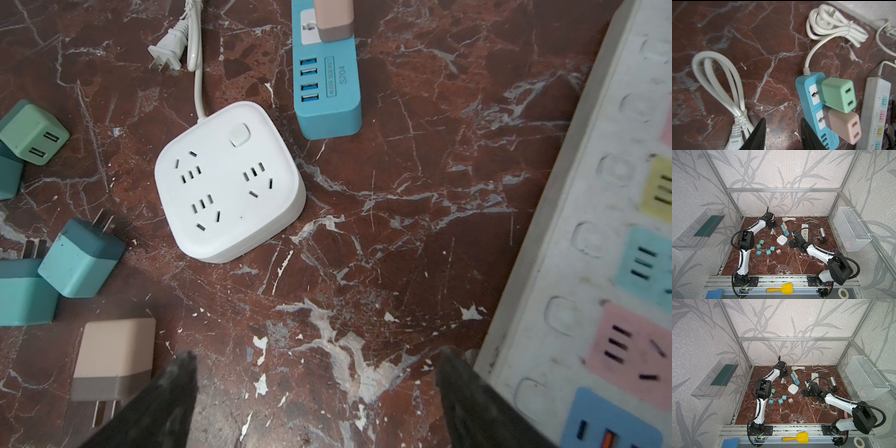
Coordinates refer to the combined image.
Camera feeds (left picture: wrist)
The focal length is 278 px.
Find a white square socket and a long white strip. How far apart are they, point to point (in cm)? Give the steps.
White square socket: pixel (228, 181), depth ≈ 19.9 cm
Long white strip: pixel (612, 215), depth ≈ 15.1 cm
Difference in the image plane ≈ 22.4 cm
Depth difference = 19.9 − 15.1 = 4.8 cm
Total distance = √(difference in the image plane² + depth difference²) = √(22.4² + 4.8²) = 22.9 cm
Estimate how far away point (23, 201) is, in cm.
26.6
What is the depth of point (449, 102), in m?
0.22
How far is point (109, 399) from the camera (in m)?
0.17
